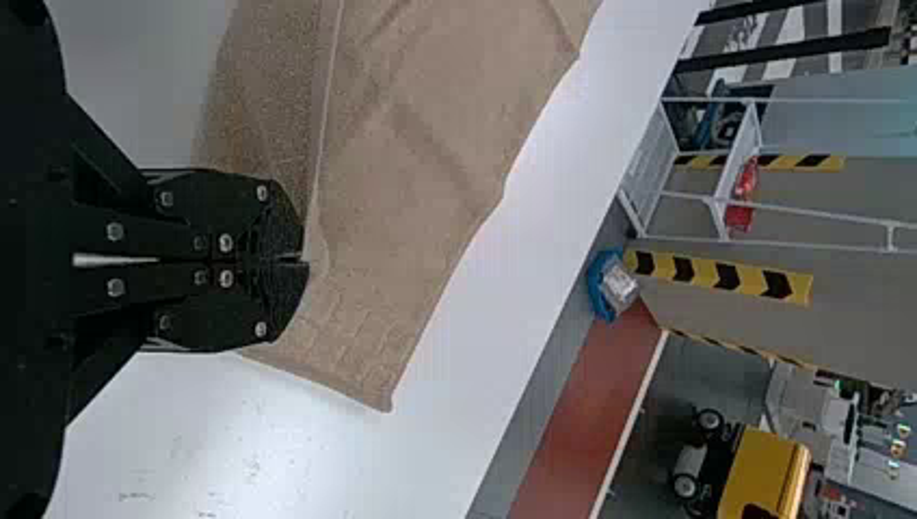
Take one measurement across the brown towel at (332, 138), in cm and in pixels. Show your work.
Actual span ≈ 24.3 cm
Endpoints: (212, 85), (491, 208)
Span in pixels = √((491 - 212)² + (208 - 85)²) = 305 px
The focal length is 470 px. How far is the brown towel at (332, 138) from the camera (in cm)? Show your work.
Distance = focal length · actual span / span in pixels = 470 · 24.3 / 305 = 37.4 cm
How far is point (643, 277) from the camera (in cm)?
238.3
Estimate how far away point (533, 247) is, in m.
0.50
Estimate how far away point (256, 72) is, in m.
0.29
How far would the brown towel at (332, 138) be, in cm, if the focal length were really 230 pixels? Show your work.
Distance = focal length · actual span / span in pixels = 230 · 24.3 / 305 = 18.3 cm
